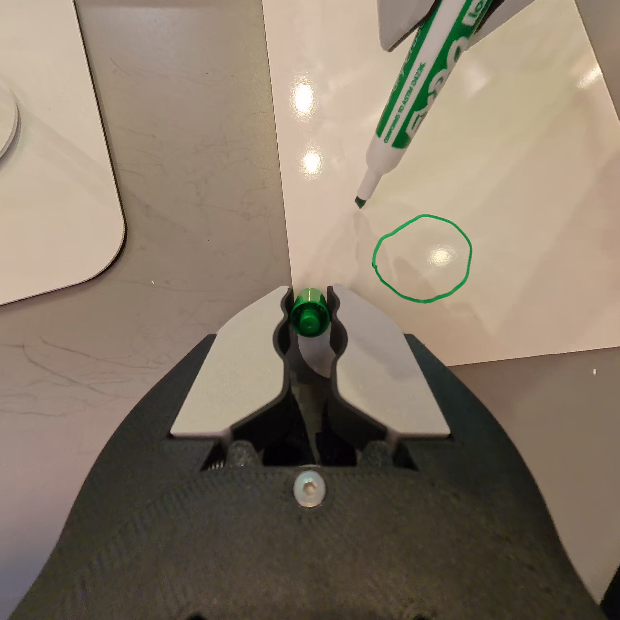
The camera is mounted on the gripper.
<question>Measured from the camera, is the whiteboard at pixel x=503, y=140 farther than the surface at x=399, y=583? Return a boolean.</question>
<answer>true</answer>
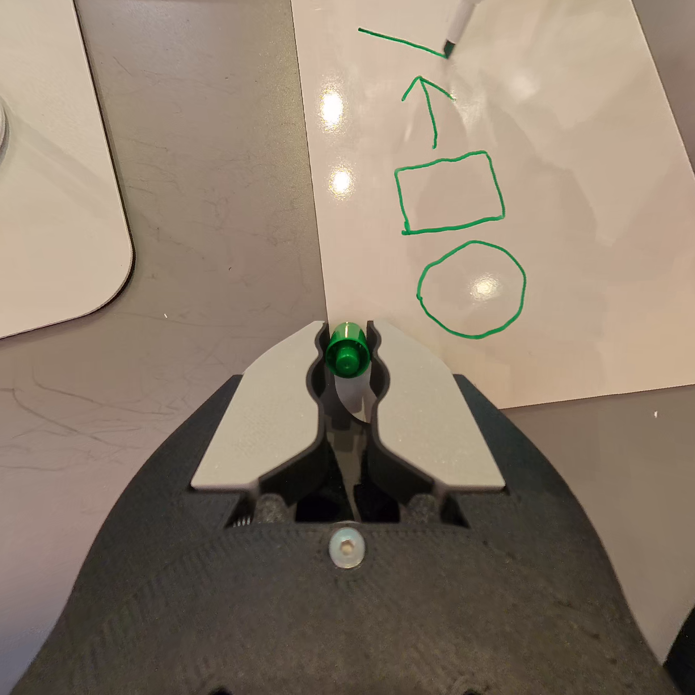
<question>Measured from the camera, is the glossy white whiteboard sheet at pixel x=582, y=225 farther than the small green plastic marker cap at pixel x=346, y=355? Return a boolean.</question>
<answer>true</answer>
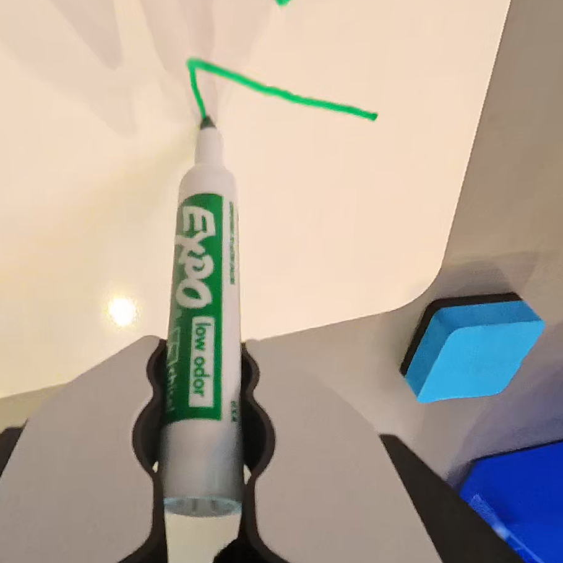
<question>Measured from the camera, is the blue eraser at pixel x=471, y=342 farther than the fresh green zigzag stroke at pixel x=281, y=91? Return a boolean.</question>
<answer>true</answer>
